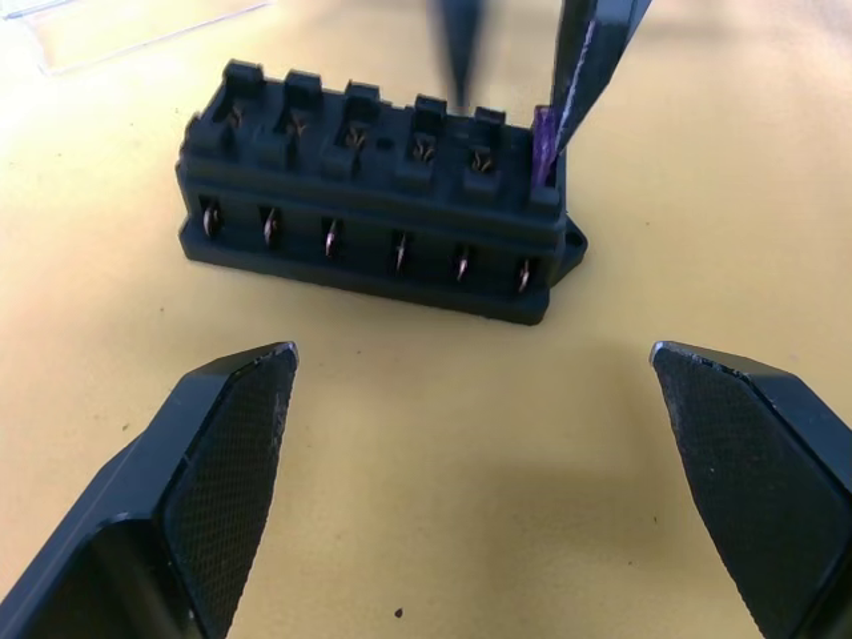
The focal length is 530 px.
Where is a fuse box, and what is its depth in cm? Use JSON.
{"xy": [380, 220], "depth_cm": 11.8}
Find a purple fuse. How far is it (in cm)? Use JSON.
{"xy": [543, 145], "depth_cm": 11.4}
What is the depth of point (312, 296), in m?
0.133
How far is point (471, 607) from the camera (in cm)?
9.6
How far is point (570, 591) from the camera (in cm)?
9.7
